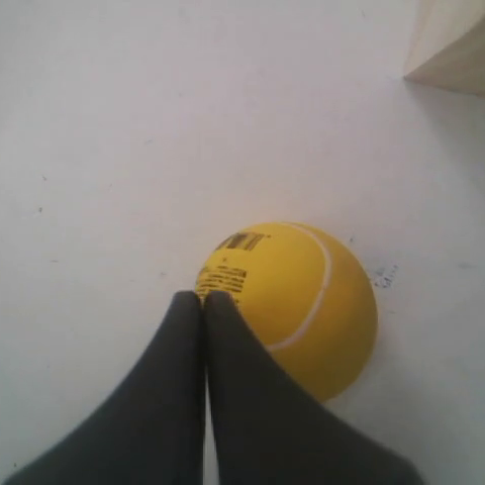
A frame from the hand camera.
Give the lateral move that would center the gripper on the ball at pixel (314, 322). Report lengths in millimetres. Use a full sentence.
The off-center distance of the ball at pixel (314, 322) from the gripper centerline is 34 mm right.
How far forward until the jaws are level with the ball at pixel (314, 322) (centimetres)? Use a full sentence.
Depth-wise, along the approach, the ball at pixel (314, 322) lies in front of the fingers by 2 cm.
